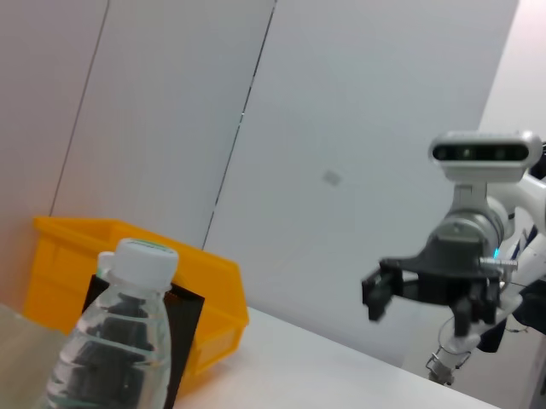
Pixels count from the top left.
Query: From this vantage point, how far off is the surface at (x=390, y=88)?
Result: 35.2 inches
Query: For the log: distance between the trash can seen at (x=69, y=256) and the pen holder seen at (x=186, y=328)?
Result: 6.5 inches
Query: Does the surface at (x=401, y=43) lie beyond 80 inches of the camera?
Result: no
